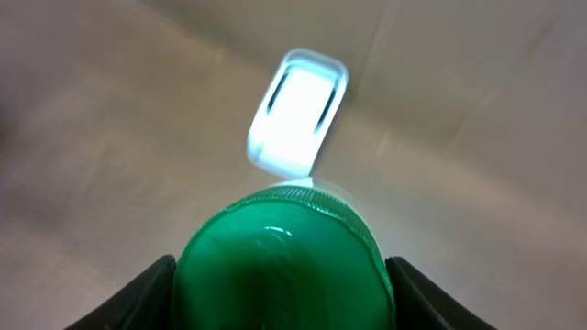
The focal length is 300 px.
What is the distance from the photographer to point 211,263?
0.080 m

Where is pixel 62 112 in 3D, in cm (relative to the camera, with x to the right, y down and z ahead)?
(-34.5, -7.8, 44.6)

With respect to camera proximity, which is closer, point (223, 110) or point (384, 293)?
point (384, 293)

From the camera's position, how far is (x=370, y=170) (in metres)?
0.409

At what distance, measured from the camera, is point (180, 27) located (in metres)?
0.544

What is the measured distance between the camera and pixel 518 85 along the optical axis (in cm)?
31.0

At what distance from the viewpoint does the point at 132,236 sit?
359 millimetres

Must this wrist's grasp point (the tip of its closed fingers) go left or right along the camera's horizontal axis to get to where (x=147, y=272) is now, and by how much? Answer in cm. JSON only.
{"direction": "left", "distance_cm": 3.8}

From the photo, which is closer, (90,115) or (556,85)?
(556,85)

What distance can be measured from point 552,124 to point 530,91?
0.163 feet

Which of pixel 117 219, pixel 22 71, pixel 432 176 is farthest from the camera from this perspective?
pixel 22 71

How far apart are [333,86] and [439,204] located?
0.677 feet

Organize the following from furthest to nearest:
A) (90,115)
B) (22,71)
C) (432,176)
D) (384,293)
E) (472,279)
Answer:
(22,71) → (90,115) → (432,176) → (472,279) → (384,293)

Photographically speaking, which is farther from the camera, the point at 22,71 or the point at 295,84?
the point at 22,71

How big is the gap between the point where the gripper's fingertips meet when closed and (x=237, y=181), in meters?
0.310

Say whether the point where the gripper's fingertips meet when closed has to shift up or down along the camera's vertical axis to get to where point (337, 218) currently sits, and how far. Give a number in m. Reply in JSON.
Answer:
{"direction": "up", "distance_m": 0.020}

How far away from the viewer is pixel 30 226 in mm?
361

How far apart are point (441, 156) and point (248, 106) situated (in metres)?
0.293

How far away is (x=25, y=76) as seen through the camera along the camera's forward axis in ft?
1.574

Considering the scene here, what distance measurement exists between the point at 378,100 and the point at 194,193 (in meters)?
0.289

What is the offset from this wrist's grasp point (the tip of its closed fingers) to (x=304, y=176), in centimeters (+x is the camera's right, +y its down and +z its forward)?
(1.8, -1.8, 29.7)

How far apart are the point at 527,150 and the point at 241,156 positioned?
364 mm

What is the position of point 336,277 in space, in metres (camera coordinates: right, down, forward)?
(0.012, 0.030, 0.078)

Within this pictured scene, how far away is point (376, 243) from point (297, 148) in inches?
5.80

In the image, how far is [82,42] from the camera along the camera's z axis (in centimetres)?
52.2

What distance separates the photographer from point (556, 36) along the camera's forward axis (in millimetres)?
262

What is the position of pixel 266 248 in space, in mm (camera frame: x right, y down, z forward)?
(-6, 23, 79)
